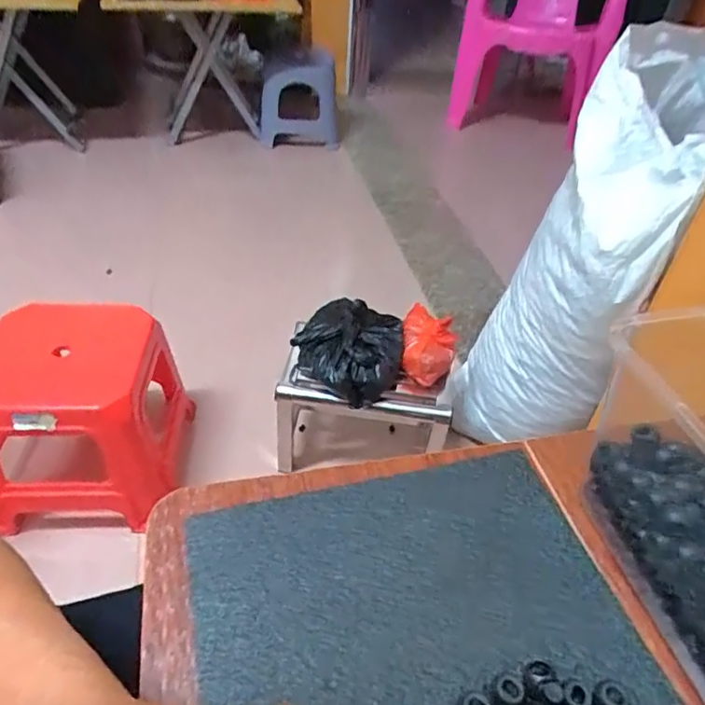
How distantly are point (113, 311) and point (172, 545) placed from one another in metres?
0.711

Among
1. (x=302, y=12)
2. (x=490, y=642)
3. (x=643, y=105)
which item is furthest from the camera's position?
(x=302, y=12)

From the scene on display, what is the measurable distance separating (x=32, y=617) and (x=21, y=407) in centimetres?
61.6

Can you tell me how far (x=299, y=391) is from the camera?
0.940 metres

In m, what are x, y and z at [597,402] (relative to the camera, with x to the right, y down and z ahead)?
(0.369, 0.075, 0.848)

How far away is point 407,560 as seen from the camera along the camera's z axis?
0.352 metres

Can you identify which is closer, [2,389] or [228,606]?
[228,606]

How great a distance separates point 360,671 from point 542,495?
175 millimetres

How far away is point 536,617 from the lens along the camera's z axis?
33.2cm

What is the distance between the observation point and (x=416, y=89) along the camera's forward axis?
2.626 metres

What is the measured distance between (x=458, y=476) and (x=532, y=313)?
49.9 centimetres

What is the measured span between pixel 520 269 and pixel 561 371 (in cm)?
17.9

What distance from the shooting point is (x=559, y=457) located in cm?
43.8

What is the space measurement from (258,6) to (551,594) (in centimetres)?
270.6

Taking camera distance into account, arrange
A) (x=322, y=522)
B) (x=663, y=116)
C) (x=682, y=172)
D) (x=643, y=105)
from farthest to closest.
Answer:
(x=663, y=116)
(x=643, y=105)
(x=682, y=172)
(x=322, y=522)

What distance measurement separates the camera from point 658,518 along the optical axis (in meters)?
0.325

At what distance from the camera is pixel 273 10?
2451 mm

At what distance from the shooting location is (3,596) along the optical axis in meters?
0.281

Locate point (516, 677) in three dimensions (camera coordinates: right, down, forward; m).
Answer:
(0.088, 0.175, 0.302)

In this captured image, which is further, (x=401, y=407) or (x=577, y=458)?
(x=401, y=407)

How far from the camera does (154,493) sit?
0.950 metres

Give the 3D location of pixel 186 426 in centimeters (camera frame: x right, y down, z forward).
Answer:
(-33.6, 15.0, 113.6)
